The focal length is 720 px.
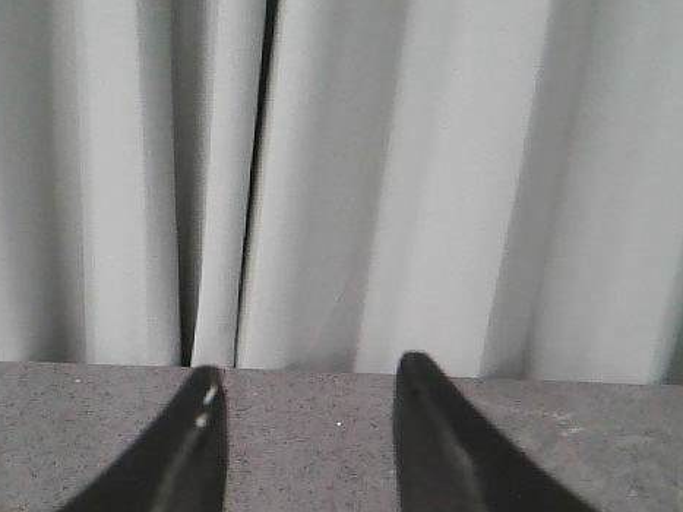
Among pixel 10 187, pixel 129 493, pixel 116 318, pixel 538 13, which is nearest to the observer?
pixel 129 493

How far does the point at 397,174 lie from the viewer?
0.659 metres

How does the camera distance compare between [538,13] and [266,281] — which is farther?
[266,281]

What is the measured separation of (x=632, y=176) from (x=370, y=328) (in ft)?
0.922

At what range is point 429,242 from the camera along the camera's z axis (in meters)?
0.675

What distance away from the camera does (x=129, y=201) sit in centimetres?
61.3

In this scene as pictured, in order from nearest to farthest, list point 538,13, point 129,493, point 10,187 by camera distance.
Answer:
point 129,493 < point 538,13 < point 10,187

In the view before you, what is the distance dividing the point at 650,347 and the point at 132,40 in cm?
55.1

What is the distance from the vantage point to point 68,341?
711mm

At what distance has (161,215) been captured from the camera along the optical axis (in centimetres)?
62.4

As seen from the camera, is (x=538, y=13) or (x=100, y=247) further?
(x=100, y=247)

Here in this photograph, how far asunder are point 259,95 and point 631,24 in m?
0.315

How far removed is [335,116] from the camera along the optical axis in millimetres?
612

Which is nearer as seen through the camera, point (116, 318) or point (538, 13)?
point (538, 13)

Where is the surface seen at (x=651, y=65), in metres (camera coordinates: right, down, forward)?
(0.260, -0.161, 0.616)

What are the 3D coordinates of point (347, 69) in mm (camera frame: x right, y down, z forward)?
(5, -157, 599)

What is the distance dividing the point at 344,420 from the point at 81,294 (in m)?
0.276

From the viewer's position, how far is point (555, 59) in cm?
59.7

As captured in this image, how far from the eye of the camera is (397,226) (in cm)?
67.9

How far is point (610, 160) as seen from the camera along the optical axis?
2.151 feet

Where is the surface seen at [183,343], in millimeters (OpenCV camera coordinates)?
(-153, 84, 695)

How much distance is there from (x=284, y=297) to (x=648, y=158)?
34.6cm

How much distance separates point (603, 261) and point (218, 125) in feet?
1.249
